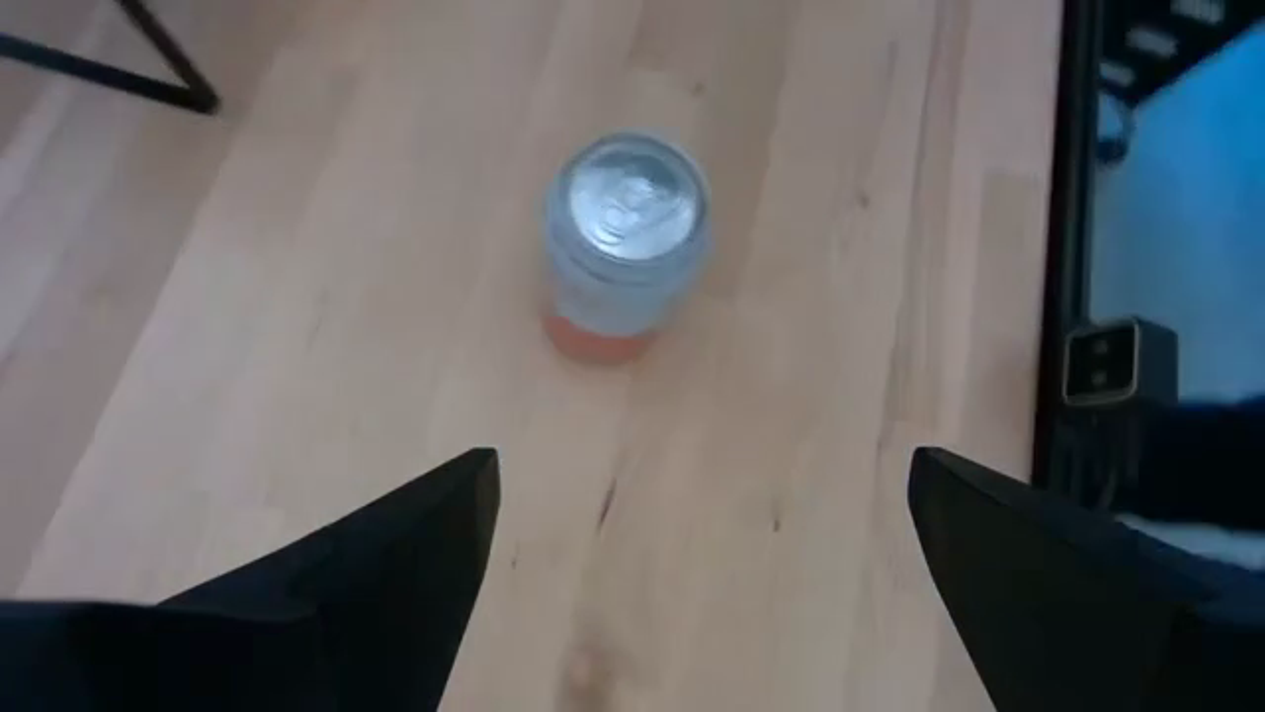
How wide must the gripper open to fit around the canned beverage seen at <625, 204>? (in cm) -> 6.1 cm
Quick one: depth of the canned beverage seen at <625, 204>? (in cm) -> 22.9 cm
